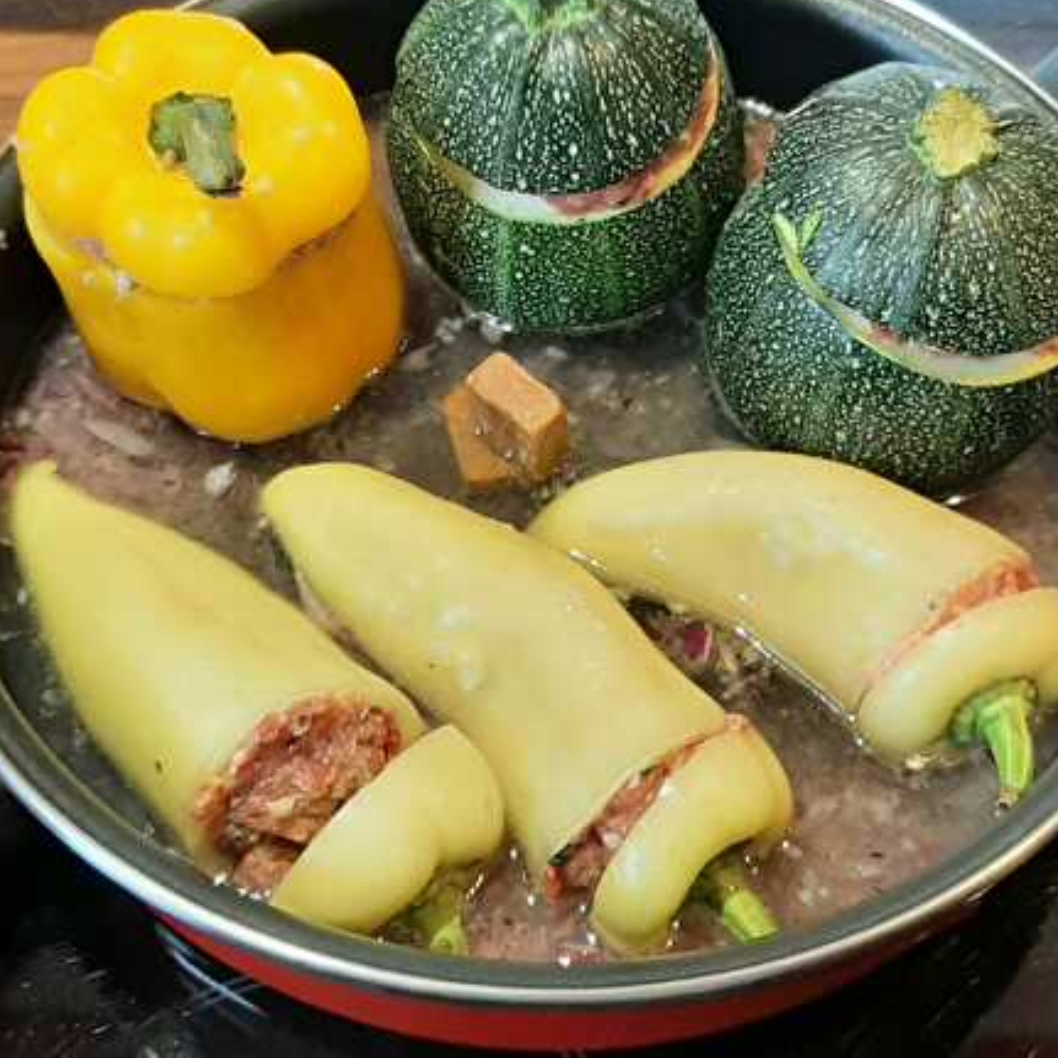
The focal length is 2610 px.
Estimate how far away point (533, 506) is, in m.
0.632
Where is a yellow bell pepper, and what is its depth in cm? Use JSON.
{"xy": [214, 222], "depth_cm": 57.9}
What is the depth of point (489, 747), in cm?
57.3
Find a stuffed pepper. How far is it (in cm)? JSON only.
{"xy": [840, 590], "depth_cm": 58.3}
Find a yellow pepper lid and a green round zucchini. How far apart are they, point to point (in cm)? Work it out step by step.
Yellow pepper lid: at (158, 173), depth ≈ 58.6 cm
Green round zucchini: at (907, 281), depth ≈ 57.8 cm
Gap across the image ≈ 16.9 cm
Depth gap = 58.6 − 57.8 = 0.8 cm
Straight-line distance = √(gap across the image² + depth gap²) = √(16.9² + 0.8²) = 16.9 cm
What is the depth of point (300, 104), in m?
0.592
